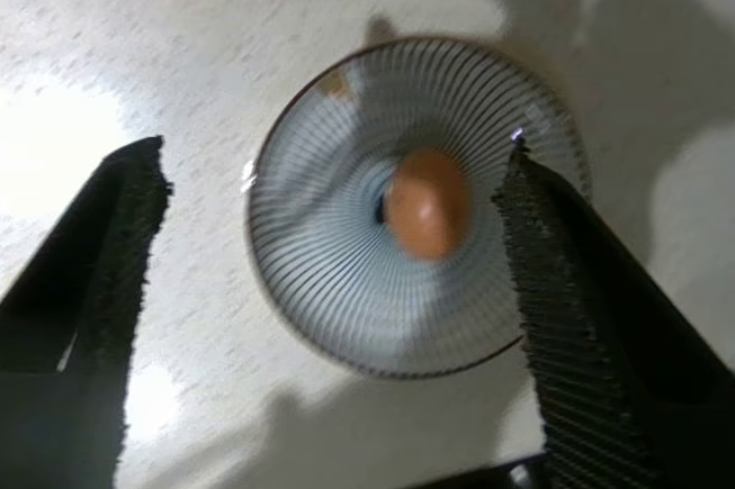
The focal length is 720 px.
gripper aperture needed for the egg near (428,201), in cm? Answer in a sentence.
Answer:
The estimated width of the egg near (428,201) is 4.3 cm.
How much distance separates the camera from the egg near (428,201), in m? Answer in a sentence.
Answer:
Along the camera's viewing axis, the egg near (428,201) is 0.355 m out.
